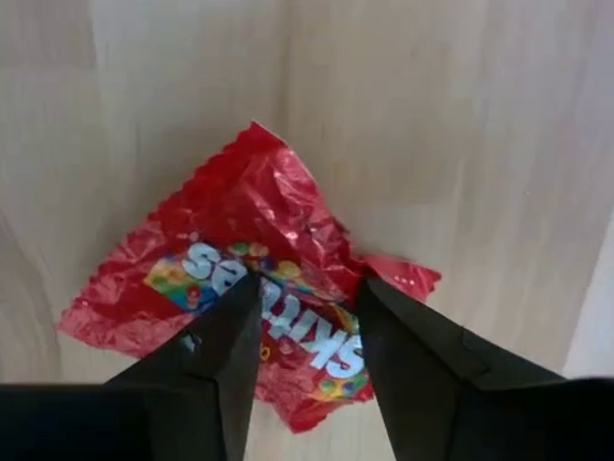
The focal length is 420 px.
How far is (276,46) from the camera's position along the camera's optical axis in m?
0.092

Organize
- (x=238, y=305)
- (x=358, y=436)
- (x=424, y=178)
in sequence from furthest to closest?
1. (x=358, y=436)
2. (x=424, y=178)
3. (x=238, y=305)

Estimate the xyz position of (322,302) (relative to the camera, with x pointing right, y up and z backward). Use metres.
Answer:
(0.004, -0.017, -0.100)

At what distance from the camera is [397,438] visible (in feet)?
0.276

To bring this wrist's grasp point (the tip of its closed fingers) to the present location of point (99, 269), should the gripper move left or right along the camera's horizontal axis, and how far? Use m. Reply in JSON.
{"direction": "left", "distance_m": 0.054}

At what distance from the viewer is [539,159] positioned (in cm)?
10.9

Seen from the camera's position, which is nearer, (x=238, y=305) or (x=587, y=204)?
(x=238, y=305)

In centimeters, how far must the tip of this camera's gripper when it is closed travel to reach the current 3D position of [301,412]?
3.1

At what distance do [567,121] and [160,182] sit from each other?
0.101m

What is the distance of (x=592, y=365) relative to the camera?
13.7 cm

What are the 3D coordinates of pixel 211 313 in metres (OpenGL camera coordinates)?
(-0.019, -0.016, -0.080)

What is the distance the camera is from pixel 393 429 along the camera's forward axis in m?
0.086

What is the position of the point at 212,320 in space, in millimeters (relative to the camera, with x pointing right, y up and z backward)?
(-18, -17, -76)

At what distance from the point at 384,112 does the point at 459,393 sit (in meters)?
0.064

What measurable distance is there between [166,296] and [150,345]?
0.015 meters

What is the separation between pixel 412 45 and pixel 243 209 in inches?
2.10

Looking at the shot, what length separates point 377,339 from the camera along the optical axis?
9.2cm

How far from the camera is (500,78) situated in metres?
0.101

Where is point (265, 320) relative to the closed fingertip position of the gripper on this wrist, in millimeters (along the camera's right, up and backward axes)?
(-13, -4, 10)

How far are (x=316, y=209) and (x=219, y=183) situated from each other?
0.022 metres

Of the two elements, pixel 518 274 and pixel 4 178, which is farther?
pixel 518 274

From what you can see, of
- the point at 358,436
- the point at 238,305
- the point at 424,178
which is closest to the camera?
the point at 238,305

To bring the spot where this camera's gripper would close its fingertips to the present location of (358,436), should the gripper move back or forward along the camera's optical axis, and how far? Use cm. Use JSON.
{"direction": "forward", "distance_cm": 2.8}

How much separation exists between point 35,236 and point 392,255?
3.67 inches

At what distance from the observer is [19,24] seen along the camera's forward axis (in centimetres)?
8.4

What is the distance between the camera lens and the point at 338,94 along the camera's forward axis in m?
0.098

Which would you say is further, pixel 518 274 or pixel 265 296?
pixel 518 274
